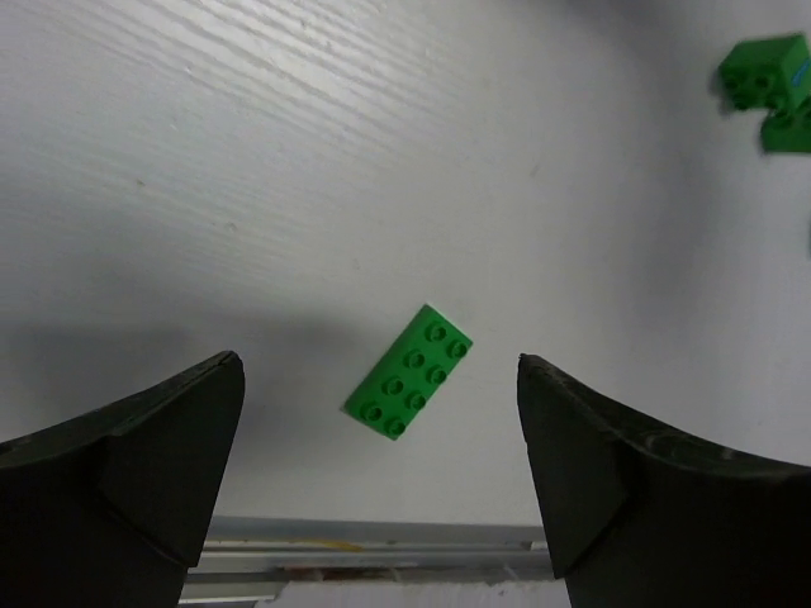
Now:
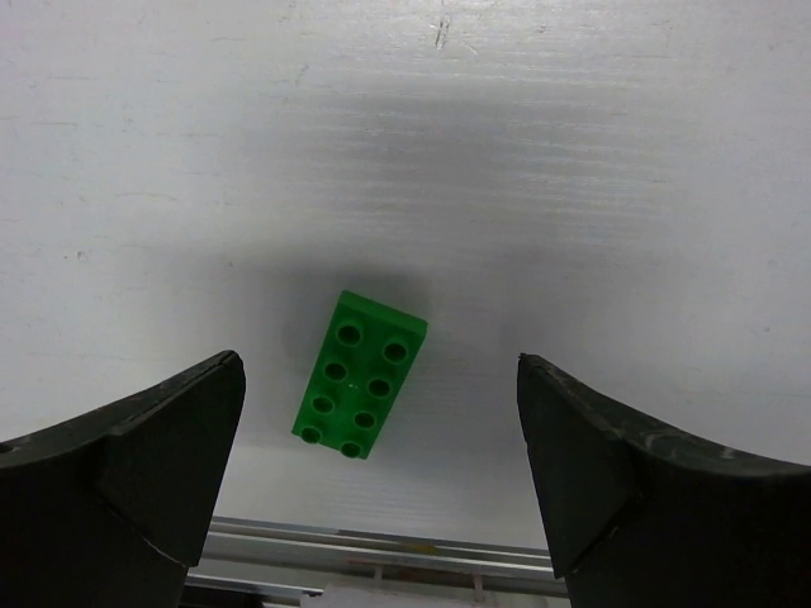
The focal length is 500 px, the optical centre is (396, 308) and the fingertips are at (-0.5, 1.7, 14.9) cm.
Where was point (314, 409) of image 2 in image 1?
[381, 392]
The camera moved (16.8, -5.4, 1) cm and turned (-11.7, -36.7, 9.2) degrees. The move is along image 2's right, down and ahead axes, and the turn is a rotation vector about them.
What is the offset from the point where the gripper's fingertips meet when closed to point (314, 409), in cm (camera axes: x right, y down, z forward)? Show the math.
In image 1: (381, 392)
Lens distortion: small
With the camera's turn undone = (381, 392) rotated by (11.7, 36.7, -9.2) degrees = (752, 264)
Shift in x = 752 - 314 = 438 px
Pixels from centre = 752 - 396 = 356 px
Depth = (focal length * move right - pixels from centre * move ahead) / shift = (500 * 16.8 - 356 * 1) / 438 = (8400 - 356) / 438 = 8044 / 438 = 18.4 cm
Right of the camera = (x - centre x) * depth / focal length = (314 - 396) * 18.4 / 500 = -3.0 cm
Down from the camera = (y - centre y) * depth / focal length = (409 - 308) * 18.4 / 500 = 3.7 cm
Offset = (right, down, depth) - fingertips = (-3.0, 3.7, 18.4) - (-0.5, 1.7, 14.9) = (-2.5, 2.0, 3.5) cm
Between the fingers? no
